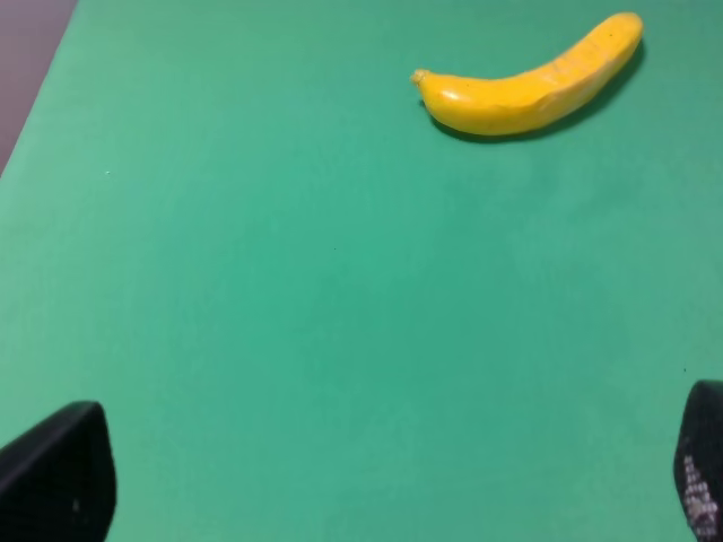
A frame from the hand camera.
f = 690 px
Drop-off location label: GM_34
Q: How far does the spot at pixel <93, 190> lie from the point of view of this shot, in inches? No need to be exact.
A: 18in.
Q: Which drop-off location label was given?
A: GM_34
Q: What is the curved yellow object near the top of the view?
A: It is a banana, possibly a toy one.
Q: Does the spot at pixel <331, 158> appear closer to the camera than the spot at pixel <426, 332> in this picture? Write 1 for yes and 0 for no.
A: 0
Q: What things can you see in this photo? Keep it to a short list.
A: Banana, green surface, two dark gripper fingers
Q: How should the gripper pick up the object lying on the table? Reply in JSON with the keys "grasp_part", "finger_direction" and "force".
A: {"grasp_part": "middle", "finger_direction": "across the narrow width", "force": "gentle"}
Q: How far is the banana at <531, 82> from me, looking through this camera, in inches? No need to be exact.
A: 18in.
